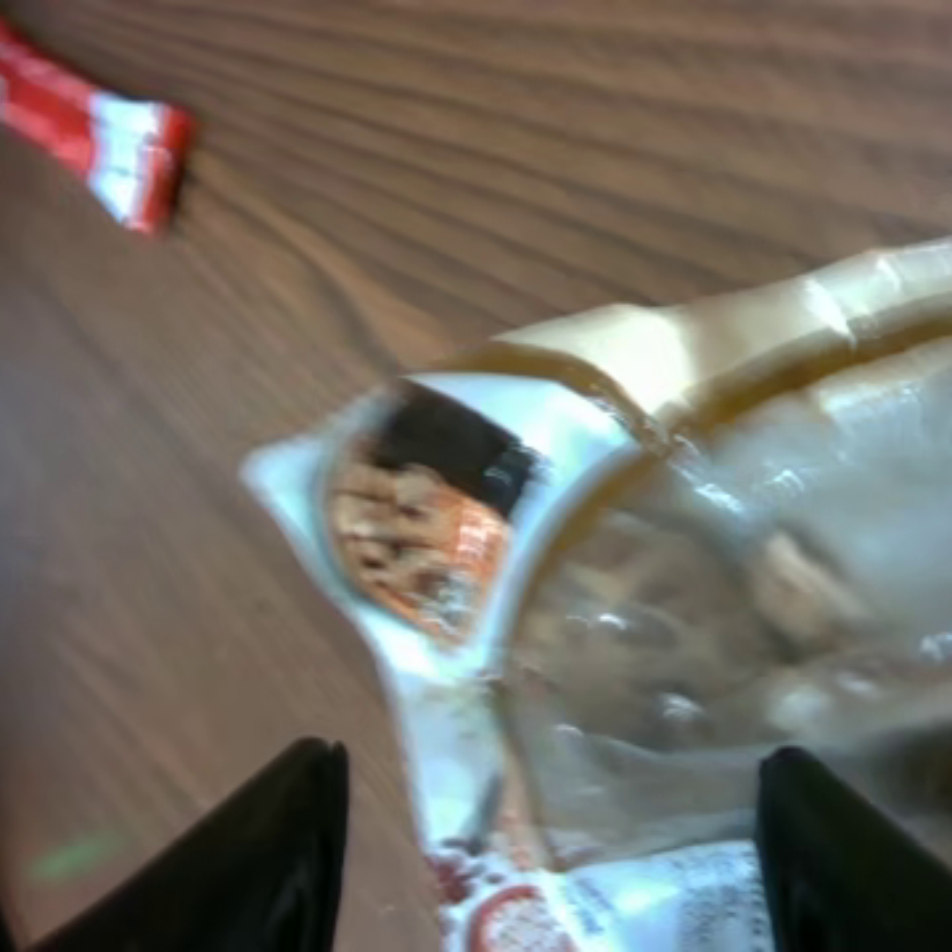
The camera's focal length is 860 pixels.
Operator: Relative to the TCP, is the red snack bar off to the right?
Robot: no
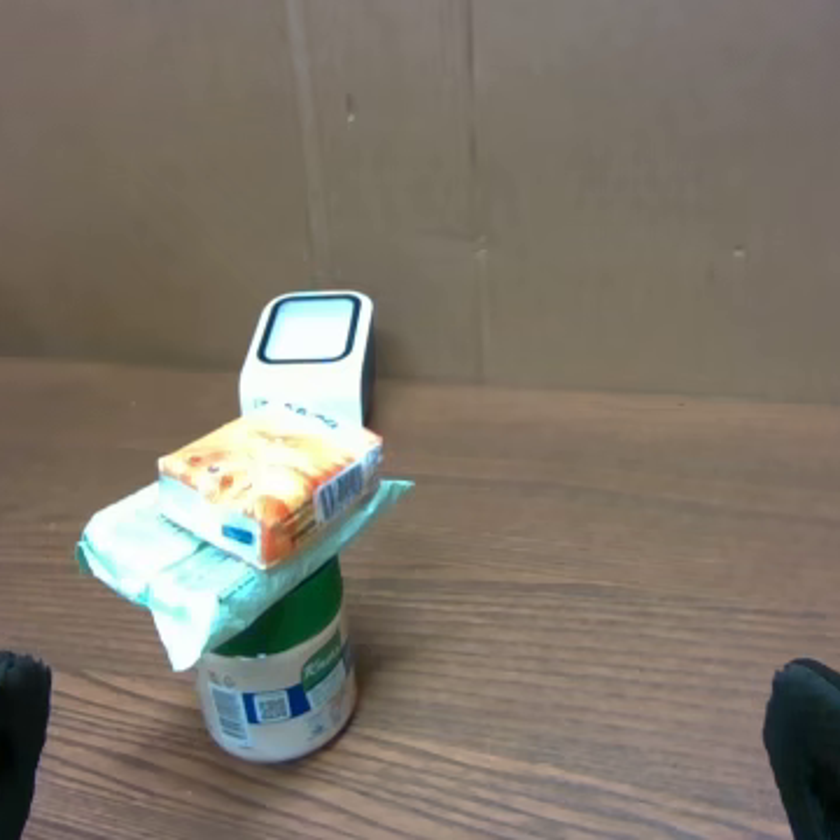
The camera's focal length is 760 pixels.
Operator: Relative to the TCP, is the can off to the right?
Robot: no
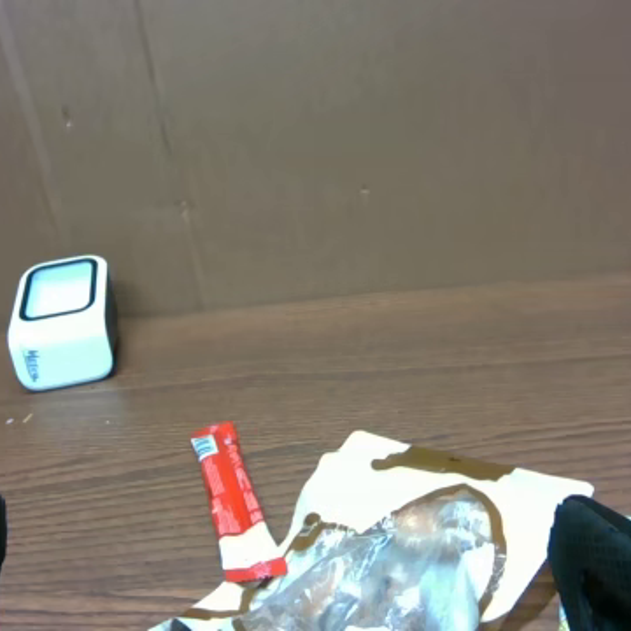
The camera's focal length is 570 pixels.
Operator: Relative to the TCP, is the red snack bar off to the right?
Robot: no
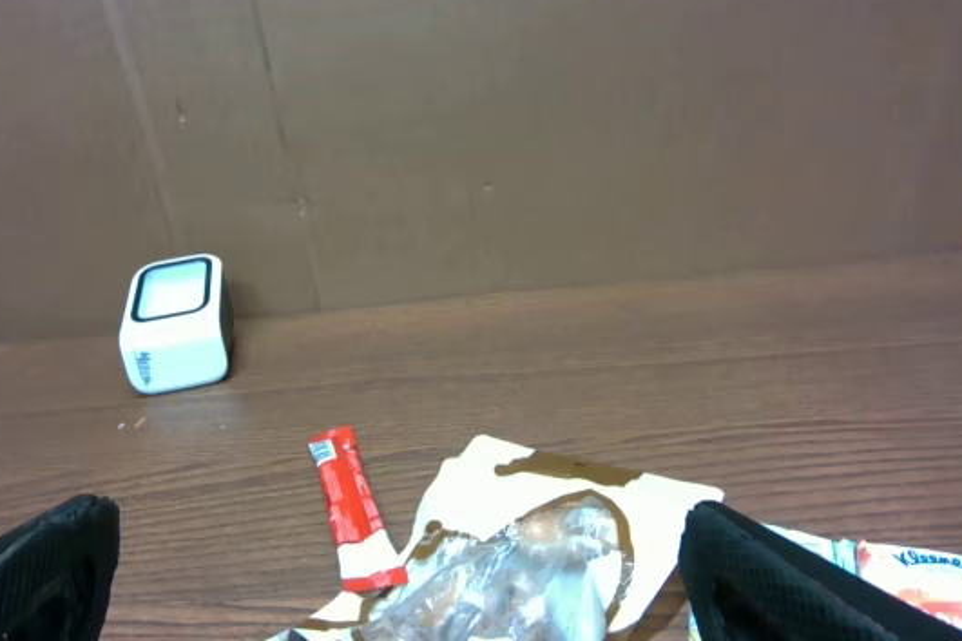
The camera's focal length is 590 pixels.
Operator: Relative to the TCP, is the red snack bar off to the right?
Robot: no
